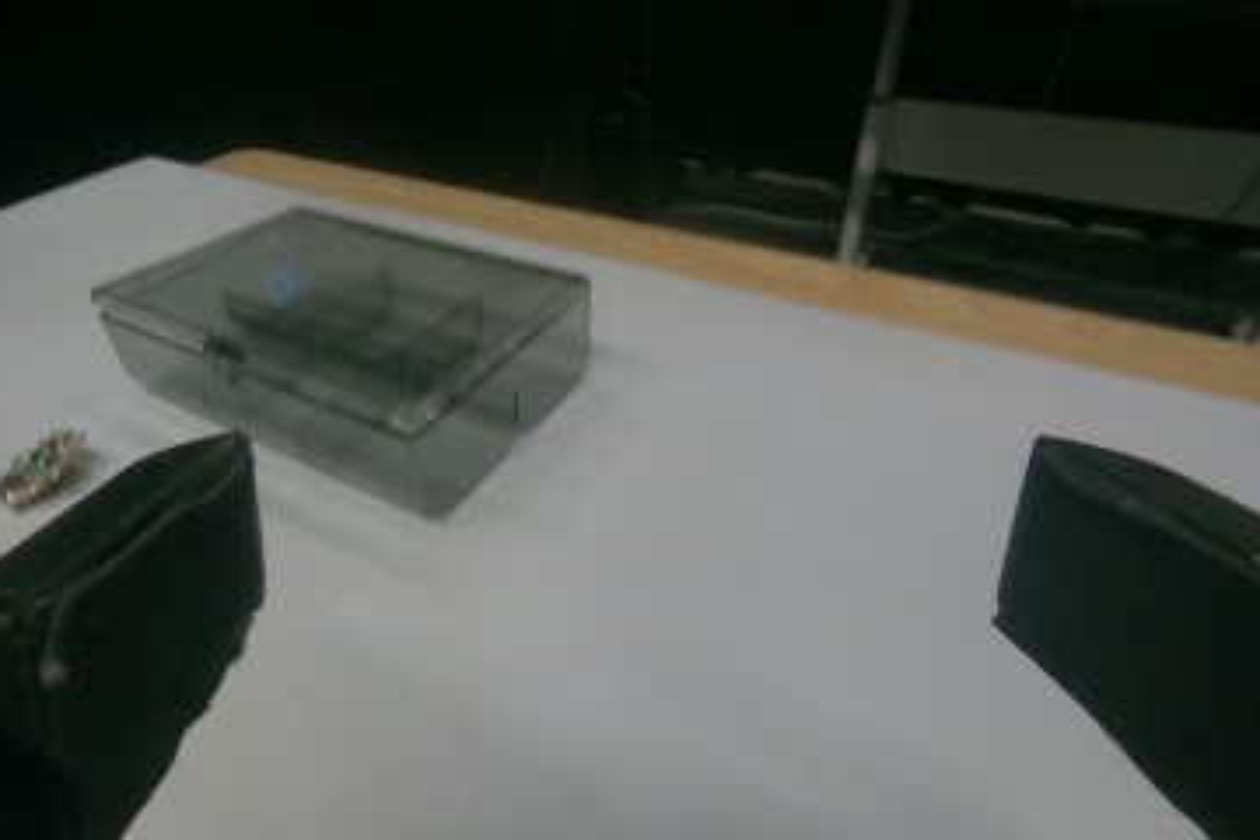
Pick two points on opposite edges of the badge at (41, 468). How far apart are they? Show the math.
Real size ≈ 3.8 cm
Edge pixels: (2, 497), (84, 438)
Apparent size = √((84 - 2)² + (497 - 438)²) = 101 px
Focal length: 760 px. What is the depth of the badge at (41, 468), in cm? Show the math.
Distance = focal length · real size / apparent size = 760 · 3.8 / 101 = 28.6 cm
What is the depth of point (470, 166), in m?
1.56
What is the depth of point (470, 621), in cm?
24.9
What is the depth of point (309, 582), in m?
0.26
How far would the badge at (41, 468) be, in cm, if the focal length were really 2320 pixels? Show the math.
Distance = focal length · real size / apparent size = 2320 · 3.8 / 101 = 87.3 cm
